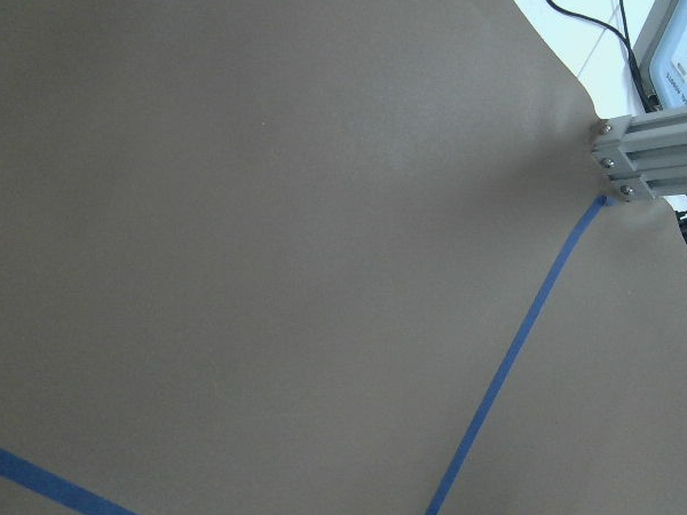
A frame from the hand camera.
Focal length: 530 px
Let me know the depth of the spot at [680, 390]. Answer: ~48.8 cm
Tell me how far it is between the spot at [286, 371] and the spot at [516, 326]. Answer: ~18.0 cm
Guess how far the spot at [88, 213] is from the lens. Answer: ~24.7 cm
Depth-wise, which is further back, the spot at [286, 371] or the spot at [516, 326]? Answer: the spot at [516, 326]
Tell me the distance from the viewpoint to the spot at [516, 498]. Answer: ~38.9 cm
